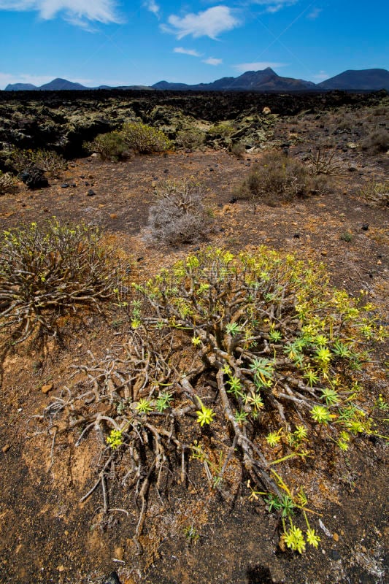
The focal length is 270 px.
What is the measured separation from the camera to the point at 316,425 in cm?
225

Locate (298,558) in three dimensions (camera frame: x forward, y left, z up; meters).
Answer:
(1.66, -0.63, -1.61)

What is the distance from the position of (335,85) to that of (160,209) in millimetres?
99380

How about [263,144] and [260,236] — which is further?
[263,144]

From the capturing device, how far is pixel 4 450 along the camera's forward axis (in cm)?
218

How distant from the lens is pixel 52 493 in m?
1.95

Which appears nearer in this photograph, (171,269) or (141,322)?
(141,322)

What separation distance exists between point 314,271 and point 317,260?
0.41 m

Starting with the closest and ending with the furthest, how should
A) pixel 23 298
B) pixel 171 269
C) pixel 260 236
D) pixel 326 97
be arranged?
pixel 23 298
pixel 171 269
pixel 260 236
pixel 326 97

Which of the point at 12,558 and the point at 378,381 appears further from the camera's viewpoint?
the point at 378,381

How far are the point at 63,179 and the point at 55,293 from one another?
6.17 m

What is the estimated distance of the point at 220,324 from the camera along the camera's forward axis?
239 centimetres

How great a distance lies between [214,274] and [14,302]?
226cm

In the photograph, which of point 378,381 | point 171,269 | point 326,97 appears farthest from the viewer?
point 326,97

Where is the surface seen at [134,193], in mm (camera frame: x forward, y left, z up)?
(6840, 1491, 2445)

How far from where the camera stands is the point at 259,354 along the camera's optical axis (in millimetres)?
2385

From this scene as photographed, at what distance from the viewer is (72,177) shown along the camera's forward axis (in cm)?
805

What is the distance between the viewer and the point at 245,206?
19.8 feet

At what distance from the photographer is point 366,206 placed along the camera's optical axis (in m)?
6.02

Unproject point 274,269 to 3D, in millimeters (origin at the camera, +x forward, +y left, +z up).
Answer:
(3145, -919, 263)

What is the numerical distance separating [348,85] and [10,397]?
108 meters

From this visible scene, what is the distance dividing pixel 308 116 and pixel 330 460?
1916cm

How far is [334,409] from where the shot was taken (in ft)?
7.34
